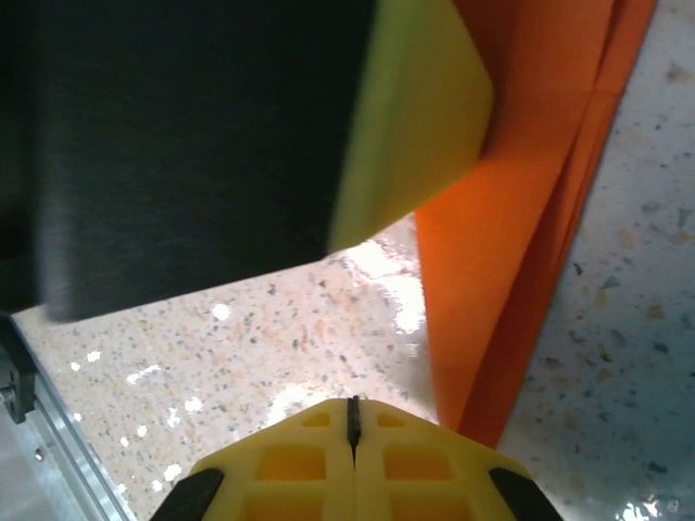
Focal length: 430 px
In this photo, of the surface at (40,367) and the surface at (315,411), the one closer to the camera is the surface at (315,411).
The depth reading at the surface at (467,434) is 3.7 inches.
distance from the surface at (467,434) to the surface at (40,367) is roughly 11.9 inches
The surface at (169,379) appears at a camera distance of 6.9 inches.
